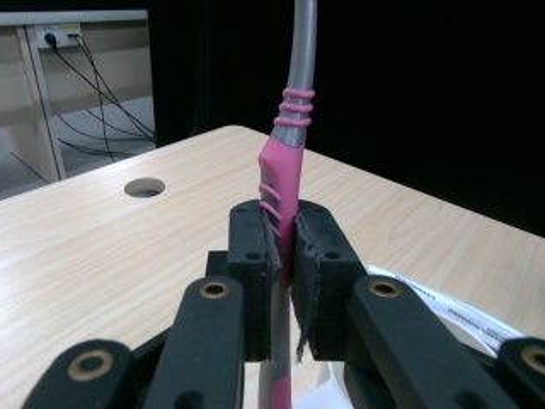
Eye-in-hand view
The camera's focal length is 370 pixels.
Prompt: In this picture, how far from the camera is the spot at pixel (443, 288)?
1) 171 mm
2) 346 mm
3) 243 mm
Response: 2

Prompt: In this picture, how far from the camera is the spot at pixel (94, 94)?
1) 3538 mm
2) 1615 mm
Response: 2

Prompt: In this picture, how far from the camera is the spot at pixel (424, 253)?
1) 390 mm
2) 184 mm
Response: 1

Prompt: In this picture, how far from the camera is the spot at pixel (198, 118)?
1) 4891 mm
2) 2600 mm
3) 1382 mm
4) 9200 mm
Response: 3

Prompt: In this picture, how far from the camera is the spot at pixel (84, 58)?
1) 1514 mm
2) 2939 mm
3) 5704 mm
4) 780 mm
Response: 1

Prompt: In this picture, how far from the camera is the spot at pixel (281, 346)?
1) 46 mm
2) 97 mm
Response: 2

